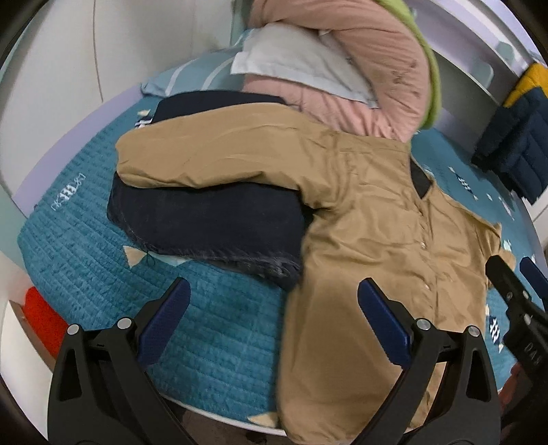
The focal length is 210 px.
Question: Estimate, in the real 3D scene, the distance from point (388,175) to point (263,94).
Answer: around 11.7 in

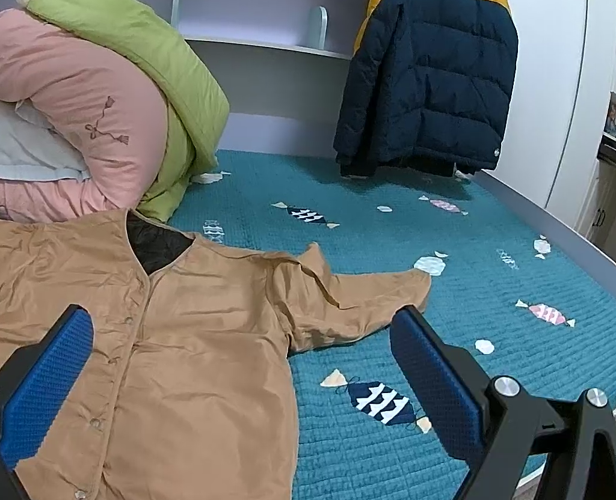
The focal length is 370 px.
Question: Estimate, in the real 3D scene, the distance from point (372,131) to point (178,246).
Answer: around 25.1 in

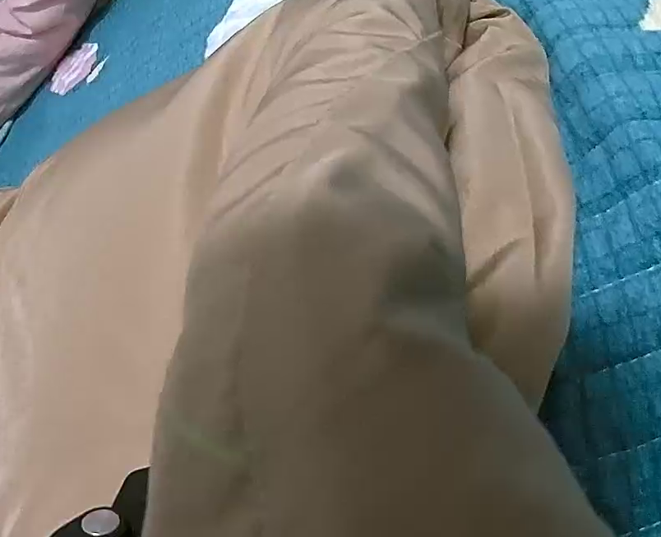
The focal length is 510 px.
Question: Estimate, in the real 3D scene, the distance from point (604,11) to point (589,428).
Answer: around 5.0 in

